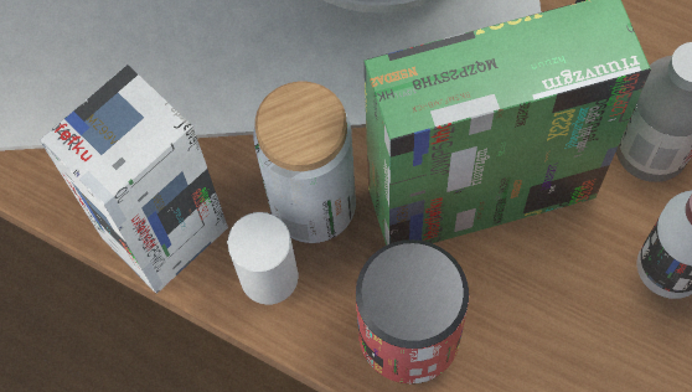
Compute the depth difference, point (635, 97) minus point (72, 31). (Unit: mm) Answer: -226
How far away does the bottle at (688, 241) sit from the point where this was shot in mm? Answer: 824
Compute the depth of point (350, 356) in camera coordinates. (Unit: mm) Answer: 905
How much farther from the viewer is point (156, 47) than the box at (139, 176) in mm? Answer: 235
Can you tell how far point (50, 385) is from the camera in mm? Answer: 1653
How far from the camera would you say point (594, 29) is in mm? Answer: 755
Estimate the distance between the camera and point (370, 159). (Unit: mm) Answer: 877
